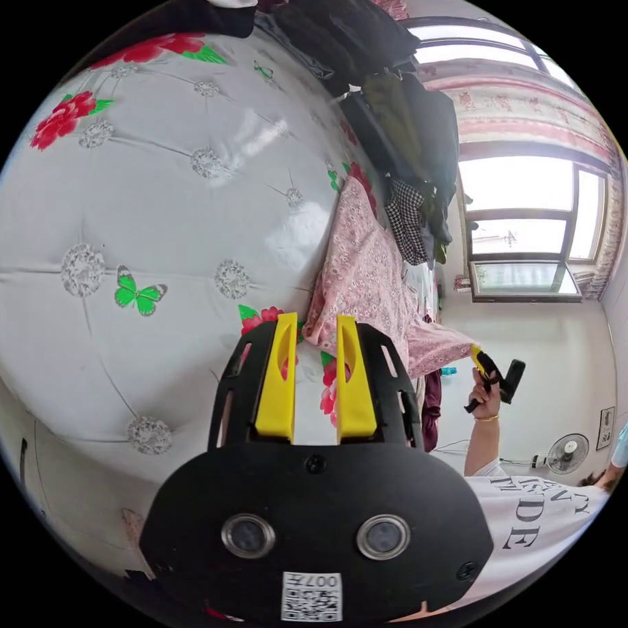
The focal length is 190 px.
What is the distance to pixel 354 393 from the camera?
73 millimetres

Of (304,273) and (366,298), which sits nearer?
(304,273)

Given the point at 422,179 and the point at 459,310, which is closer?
the point at 422,179

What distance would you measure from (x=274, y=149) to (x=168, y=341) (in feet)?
0.756

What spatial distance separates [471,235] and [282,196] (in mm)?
2173

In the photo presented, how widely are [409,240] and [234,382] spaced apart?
622 millimetres

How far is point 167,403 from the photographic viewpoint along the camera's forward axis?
102 millimetres

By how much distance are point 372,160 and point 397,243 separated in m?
0.259

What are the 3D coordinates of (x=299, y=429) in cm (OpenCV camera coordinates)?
(-1.7, 12.8, 19.2)

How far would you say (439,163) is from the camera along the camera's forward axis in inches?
12.95

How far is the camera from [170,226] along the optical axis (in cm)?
10.9

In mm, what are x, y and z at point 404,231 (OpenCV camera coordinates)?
(270, -251, 513)

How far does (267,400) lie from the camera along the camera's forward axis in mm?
70

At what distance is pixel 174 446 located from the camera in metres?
0.099

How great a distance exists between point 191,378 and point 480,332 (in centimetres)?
230.6

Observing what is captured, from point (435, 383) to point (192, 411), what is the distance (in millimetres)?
1081

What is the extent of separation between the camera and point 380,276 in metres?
0.347

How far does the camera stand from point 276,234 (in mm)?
188

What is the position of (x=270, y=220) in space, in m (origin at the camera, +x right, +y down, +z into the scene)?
(-0.045, -0.095, 0.181)

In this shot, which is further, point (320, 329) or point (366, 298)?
point (366, 298)

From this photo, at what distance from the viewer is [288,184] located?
0.651 feet

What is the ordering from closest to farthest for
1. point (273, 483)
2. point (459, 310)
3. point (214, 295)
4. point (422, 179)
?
point (273, 483)
point (214, 295)
point (422, 179)
point (459, 310)

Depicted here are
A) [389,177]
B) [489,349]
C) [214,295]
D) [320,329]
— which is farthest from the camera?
[489,349]
